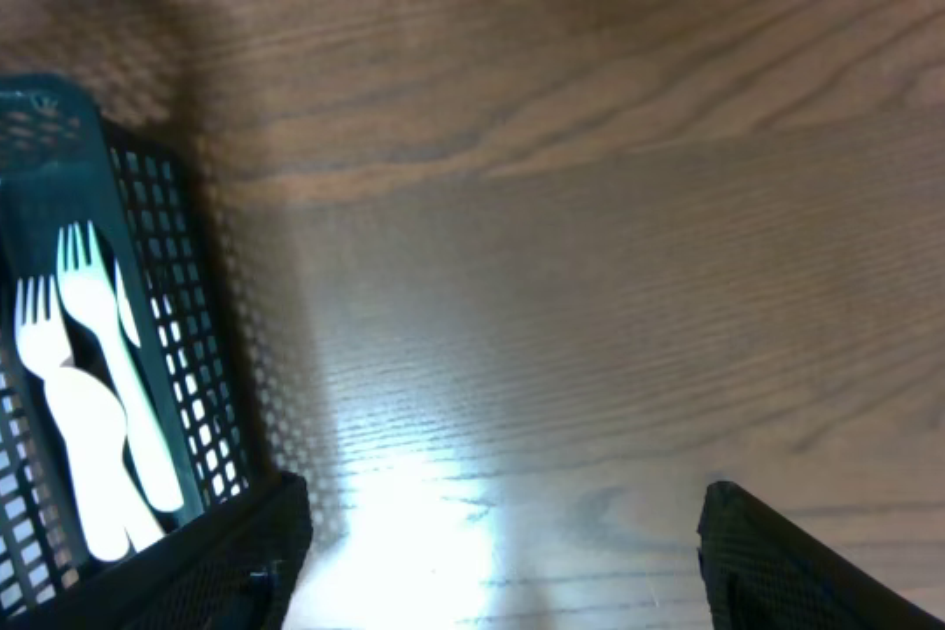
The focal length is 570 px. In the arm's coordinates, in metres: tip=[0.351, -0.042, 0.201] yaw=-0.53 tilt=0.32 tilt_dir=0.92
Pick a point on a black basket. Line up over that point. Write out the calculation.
Black basket: at (48, 168)
Going straight down, the gripper lands at: (487, 332)
Gap right in the image ≈ -0.221 m
Gap up in the image ≈ 0.085 m
Image right, in the arm's axes = (cos(yaw), sin(yaw)) = (cos(-0.53), sin(-0.53)) = (0.863, -0.506)
Image up, in the arm's axes = (-sin(yaw), cos(yaw)) = (0.506, 0.863)
Move = gap right × image right + gap up × image up = -0.221 × (0.863, -0.506) + 0.085 × (0.506, 0.863) = (-0.148, 0.185) m
Target = tip + move = (0.351, -0.042) + (-0.148, 0.185) = (0.203, 0.143) m
Distance to move = √((-0.148)² + 0.185²) = 0.237 m
Lined up to begin with (within 0.02 m)? 0.237 ≥ 0.02, so no
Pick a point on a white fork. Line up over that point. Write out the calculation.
White fork: at (83, 282)
Going straight down, the gripper lands at: (487, 332)
Gap right in the image ≈ -0.204 m
Gap up in the image ≈ 0.028 m
Image right, in the arm's axes = (cos(yaw), sin(yaw)) = (cos(-0.53), sin(-0.53)) = (0.863, -0.506)
Image up, in the arm's axes = (-sin(yaw), cos(yaw)) = (0.506, 0.863)
Move = gap right × image right + gap up × image up = -0.204 × (0.863, -0.506) + 0.028 × (0.506, 0.863) = (-0.162, 0.127) m
Target = tip + move = (0.351, -0.042) + (-0.162, 0.127) = (0.189, 0.085) m
Distance to move = √((-0.162)² + 0.127²) = 0.206 m
Lined up to begin with (within 0.02 m)? 0.206 ≥ 0.02, so no
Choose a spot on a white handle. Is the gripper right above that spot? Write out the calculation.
White handle: at (146, 436)
Going straight down, the gripper lands at: (487, 332)
Gap right in the image ≈ -0.181 m
Gap up in the image ≈ -0.054 m
Image right, in the arm's axes = (cos(yaw), sin(yaw)) = (cos(-0.53), sin(-0.53)) = (0.863, -0.506)
Image up, in the arm's axes = (-sin(yaw), cos(yaw)) = (0.506, 0.863)
Move = gap right × image right + gap up × image up = -0.181 × (0.863, -0.506) + (-0.054) × (0.506, 0.863) = (-0.184, 0.045) m
Target = tip + move = (0.351, -0.042) + (-0.184, 0.045) = (0.167, 0.003) m
Distance to move = √((-0.184)² + 0.045²) = 0.189 m
Lined up (within 0.02 m)? 0.189 ≥ 0.02, so no
